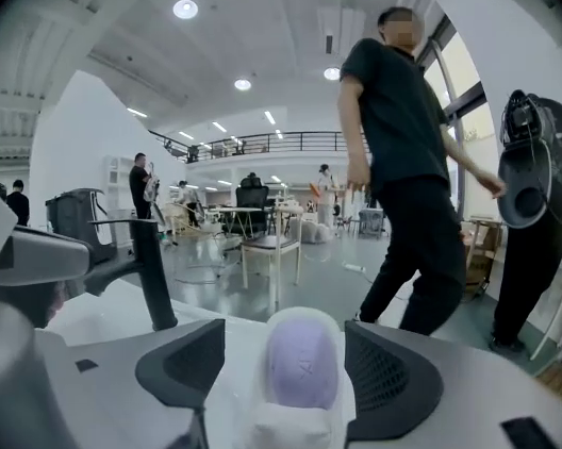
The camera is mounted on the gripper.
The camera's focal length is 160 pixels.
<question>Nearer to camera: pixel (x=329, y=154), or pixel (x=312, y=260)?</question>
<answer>pixel (x=312, y=260)</answer>
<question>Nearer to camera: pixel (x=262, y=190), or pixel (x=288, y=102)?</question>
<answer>pixel (x=262, y=190)</answer>
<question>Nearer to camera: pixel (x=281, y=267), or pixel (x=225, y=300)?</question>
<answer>pixel (x=225, y=300)</answer>
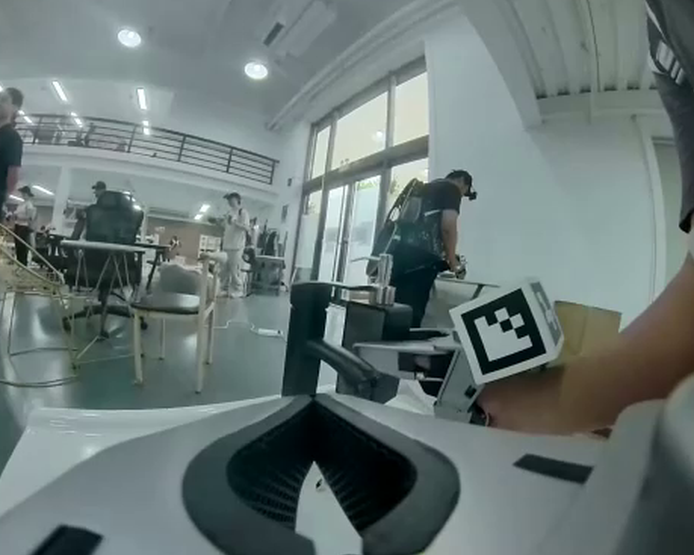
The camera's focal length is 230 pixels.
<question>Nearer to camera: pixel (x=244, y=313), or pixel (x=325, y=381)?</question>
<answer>pixel (x=325, y=381)</answer>
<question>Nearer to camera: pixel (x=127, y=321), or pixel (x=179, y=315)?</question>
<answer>pixel (x=179, y=315)</answer>
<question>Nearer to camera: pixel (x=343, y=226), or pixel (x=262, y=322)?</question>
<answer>pixel (x=262, y=322)</answer>
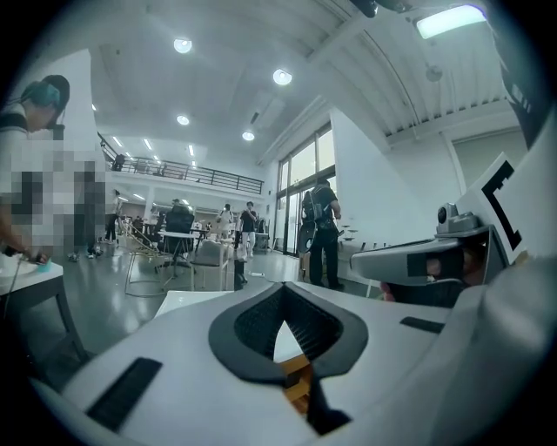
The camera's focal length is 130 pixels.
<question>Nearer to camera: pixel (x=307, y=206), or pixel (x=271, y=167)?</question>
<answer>pixel (x=307, y=206)</answer>
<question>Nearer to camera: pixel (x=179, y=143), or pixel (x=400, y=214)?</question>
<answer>pixel (x=400, y=214)</answer>
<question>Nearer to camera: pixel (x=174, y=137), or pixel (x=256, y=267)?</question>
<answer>pixel (x=256, y=267)</answer>
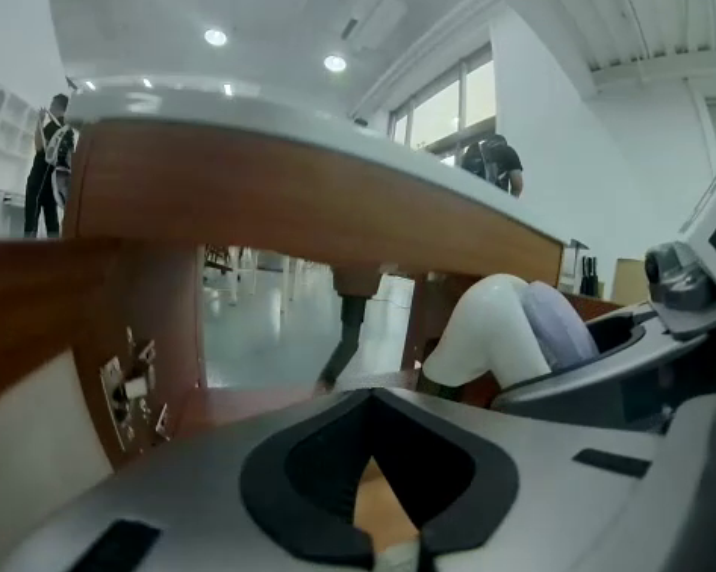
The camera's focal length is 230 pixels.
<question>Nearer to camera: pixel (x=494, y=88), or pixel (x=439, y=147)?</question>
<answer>pixel (x=494, y=88)</answer>
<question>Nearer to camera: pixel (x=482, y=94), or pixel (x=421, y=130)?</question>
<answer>pixel (x=482, y=94)</answer>
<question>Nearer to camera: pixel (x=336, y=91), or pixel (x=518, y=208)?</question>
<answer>pixel (x=518, y=208)</answer>
